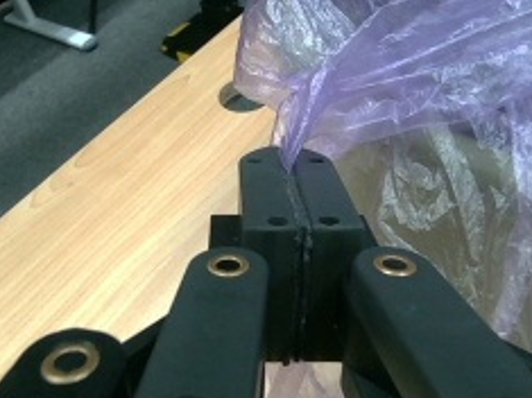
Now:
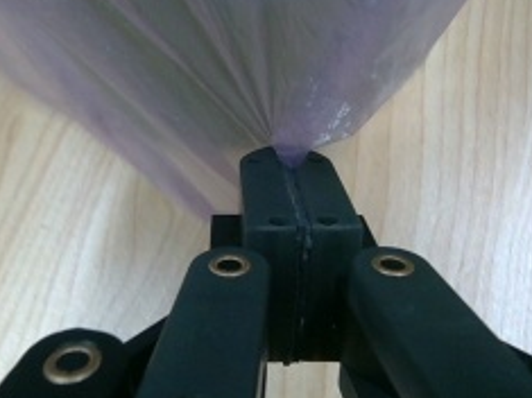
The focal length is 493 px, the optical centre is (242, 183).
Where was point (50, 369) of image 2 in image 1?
on the gripper
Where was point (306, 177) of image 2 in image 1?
on the gripper
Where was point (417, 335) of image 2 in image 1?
on the gripper
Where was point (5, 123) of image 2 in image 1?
hidden
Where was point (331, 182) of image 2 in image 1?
on the gripper
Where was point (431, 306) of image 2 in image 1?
on the gripper
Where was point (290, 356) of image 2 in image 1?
on the gripper
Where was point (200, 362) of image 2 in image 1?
on the gripper
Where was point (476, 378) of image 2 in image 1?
on the gripper
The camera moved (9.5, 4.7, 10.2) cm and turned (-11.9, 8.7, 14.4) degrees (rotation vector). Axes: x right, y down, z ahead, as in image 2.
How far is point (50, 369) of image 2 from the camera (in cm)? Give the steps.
Same point in image 1: it moves with the camera, so can't triangulate
Depth by eye ~ 5.8 cm
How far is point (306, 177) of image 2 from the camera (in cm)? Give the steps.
Same point in image 1: it moves with the camera, so can't triangulate
Depth by eye ~ 10.4 cm
